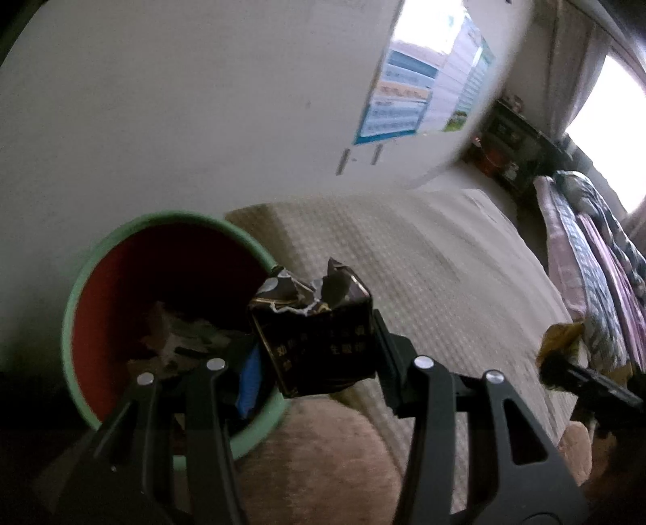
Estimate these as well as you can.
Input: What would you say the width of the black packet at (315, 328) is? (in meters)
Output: About 0.044 meters, judging by the image.
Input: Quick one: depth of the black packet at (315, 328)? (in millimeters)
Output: Roughly 91 millimeters.
